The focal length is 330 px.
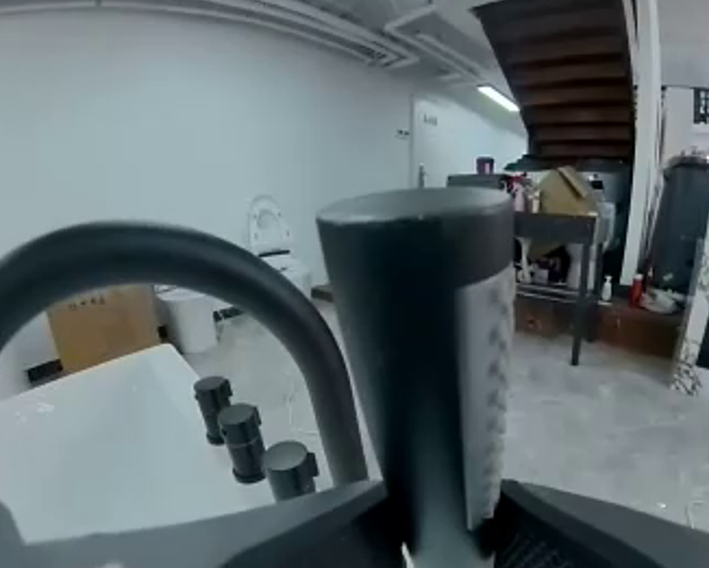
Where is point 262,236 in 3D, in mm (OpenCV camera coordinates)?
(-807, -416, 2967)

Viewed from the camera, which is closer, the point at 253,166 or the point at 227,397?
the point at 227,397

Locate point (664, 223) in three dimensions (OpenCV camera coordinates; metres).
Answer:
(2.039, -0.498, 1.588)

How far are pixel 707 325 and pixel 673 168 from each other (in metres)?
1.189

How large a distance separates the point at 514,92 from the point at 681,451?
3.727 meters

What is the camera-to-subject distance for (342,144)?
354.0 cm

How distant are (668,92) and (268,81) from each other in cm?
370.4

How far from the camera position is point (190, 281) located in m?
0.126

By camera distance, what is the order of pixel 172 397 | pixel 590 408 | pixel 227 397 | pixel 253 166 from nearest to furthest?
pixel 227 397
pixel 172 397
pixel 590 408
pixel 253 166

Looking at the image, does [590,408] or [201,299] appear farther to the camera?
[201,299]

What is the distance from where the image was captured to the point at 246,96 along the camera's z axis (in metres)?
2.813

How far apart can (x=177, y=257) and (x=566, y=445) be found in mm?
1371

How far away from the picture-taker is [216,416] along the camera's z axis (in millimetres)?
426

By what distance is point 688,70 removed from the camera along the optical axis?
3.803 metres

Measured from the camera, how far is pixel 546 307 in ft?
6.787

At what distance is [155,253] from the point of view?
0.116 metres

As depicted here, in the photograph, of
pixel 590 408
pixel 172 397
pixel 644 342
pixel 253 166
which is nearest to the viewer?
pixel 172 397

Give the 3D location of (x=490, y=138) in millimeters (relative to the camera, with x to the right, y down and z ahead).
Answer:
(2322, -2734, 5458)

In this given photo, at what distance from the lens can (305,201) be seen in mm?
3366

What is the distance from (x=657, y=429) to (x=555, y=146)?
3.710 metres

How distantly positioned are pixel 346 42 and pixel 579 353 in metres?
3.646

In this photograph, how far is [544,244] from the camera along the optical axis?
2036 millimetres

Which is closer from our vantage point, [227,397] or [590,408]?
[227,397]
